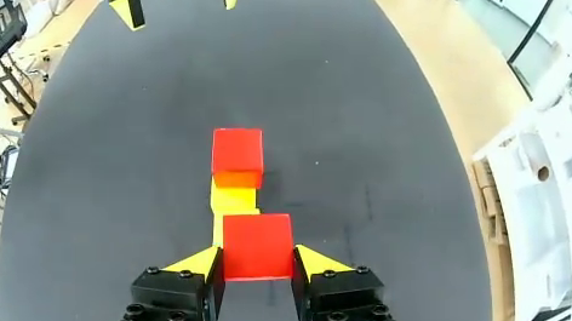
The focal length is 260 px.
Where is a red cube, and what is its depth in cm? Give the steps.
Location: (257, 240)
Edges: (223, 247), (292, 247)
Span in the image = 292 − 223 = 69 px
Physical span ≈ 3.0 cm
Distance from the camera = focal length × physical span / span in the image = 260 × 3.0 / 69 = 11.3 cm
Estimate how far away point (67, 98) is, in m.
0.31
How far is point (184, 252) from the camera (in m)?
0.23
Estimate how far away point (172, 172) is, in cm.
27.0
